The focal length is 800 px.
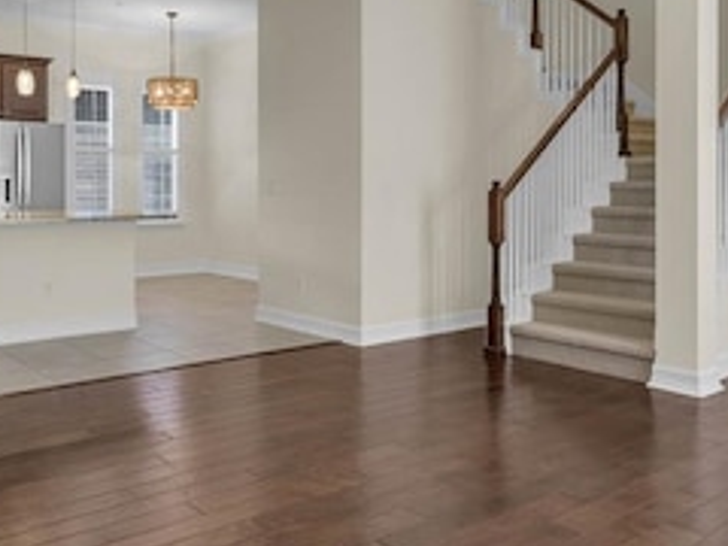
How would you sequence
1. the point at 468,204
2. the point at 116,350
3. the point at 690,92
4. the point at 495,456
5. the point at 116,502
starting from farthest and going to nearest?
1. the point at 468,204
2. the point at 116,350
3. the point at 690,92
4. the point at 495,456
5. the point at 116,502

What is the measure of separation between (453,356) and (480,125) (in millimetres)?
2048

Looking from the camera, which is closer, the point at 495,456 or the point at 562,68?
the point at 495,456

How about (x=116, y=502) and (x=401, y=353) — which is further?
(x=401, y=353)

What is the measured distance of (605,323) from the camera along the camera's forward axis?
5.48m

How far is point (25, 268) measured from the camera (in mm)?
5714

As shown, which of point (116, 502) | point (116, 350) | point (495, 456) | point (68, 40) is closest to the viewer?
point (116, 502)

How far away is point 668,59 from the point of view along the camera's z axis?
4.64m

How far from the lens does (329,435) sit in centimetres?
393

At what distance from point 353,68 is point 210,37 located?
474 cm

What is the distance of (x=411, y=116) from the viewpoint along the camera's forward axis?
19.9 ft

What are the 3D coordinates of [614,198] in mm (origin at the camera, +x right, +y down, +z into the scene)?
(1855, -599, 6203)

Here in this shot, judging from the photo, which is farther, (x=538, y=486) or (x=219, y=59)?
(x=219, y=59)

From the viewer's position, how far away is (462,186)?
21.5 feet

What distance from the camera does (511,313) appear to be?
19.3 ft

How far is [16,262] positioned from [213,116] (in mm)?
4730

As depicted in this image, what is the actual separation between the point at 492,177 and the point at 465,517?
4089 mm

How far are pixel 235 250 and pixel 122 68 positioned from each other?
2.62 m

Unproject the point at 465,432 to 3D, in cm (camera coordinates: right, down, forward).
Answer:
(46, 73, 401)

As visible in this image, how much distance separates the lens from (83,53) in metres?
8.97

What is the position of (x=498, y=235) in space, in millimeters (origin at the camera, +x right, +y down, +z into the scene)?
(913, -298, 5684)

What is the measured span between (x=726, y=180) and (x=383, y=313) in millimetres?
2450

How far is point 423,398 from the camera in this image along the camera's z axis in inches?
180
